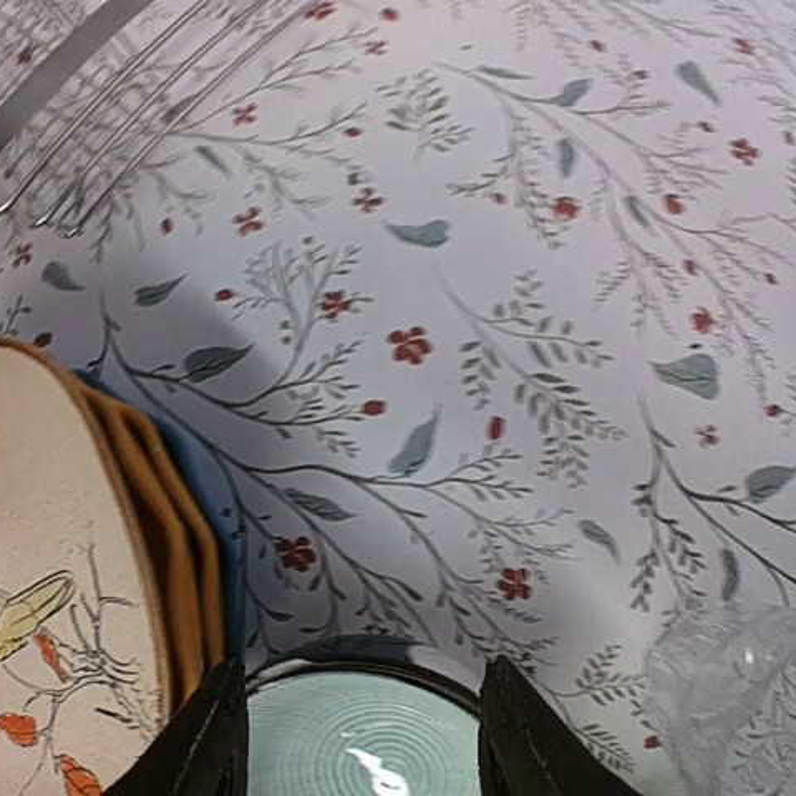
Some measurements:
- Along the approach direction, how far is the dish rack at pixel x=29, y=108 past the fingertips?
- approx. 4.4 in
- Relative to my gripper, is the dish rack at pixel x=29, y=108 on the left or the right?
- left
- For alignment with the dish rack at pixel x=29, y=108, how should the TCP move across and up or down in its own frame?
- 4.2 in left; 4.3 in up
